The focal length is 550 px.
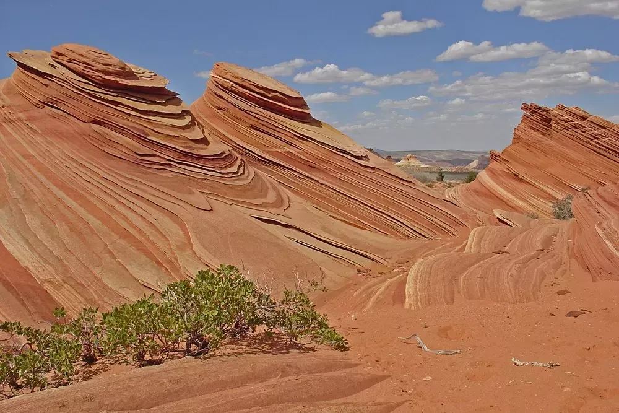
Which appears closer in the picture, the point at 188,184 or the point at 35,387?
the point at 35,387

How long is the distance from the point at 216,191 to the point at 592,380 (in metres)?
10.9

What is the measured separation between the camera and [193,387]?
566 cm

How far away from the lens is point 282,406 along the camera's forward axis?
555 centimetres

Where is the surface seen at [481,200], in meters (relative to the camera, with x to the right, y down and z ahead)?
(9.47, -0.31, 30.16)

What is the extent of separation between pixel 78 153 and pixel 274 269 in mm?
5688

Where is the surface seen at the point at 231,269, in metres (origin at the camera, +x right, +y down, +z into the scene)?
(-1.10, 0.90, 7.77)

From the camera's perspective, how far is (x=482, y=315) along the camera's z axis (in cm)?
930

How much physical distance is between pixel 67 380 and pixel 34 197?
766 centimetres

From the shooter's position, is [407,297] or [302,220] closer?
[407,297]

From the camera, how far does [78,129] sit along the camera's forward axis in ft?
46.2

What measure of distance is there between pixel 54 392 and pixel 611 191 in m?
13.1

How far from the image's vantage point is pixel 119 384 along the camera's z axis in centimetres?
548

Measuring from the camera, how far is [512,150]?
3144 cm

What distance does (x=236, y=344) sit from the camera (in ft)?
24.1

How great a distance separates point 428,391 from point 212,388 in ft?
7.81

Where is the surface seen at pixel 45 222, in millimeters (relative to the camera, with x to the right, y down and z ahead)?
(-5776, 352, 11969)

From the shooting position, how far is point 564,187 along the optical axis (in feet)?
93.6

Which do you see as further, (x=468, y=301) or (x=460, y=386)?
(x=468, y=301)

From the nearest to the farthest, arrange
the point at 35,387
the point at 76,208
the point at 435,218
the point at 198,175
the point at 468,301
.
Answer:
the point at 35,387 < the point at 468,301 < the point at 76,208 < the point at 198,175 < the point at 435,218

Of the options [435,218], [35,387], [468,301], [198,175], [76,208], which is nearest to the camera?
[35,387]

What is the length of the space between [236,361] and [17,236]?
7.31 metres

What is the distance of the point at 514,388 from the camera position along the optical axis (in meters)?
5.86
